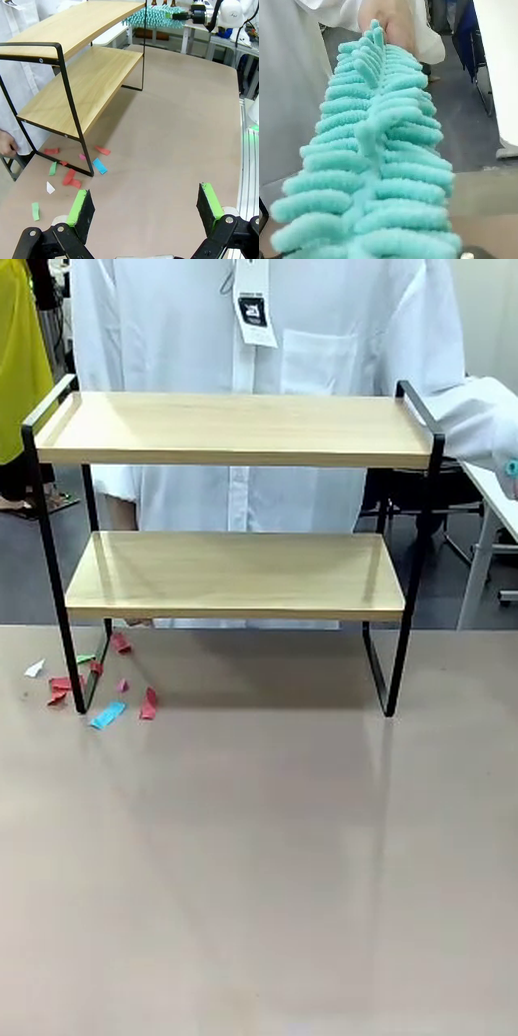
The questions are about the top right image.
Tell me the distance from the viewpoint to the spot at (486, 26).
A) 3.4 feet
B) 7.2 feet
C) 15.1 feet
A)

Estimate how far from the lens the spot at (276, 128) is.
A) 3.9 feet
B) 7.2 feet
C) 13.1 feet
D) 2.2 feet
D)

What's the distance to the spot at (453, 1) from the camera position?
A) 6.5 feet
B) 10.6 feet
B)

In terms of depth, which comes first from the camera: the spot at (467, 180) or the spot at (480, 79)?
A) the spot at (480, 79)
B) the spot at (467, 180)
B)

